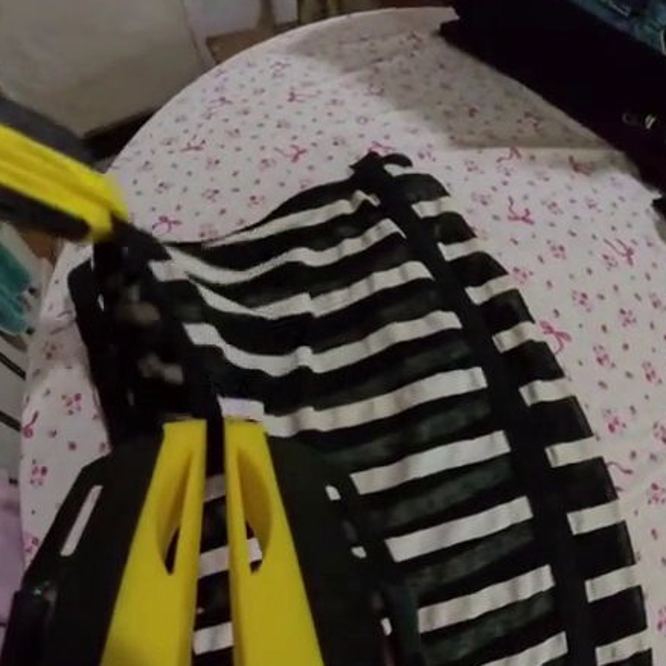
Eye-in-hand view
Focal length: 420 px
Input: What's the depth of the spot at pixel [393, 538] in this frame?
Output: approximately 19.9 cm
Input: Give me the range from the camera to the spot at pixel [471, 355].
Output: approximately 24.8 cm
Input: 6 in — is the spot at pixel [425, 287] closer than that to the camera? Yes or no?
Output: no
